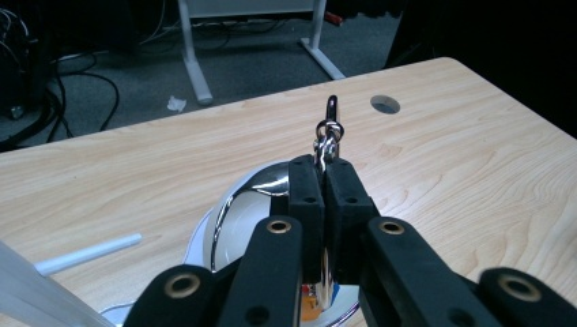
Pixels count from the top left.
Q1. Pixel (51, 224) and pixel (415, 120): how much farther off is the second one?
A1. 17 cm

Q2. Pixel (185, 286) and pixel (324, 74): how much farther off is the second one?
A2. 163 cm

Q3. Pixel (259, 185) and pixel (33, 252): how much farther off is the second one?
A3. 7 cm

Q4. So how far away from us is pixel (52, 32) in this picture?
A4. 148 cm

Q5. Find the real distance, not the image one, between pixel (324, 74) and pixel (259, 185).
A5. 159 cm

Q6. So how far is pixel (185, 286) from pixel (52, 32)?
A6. 196 cm

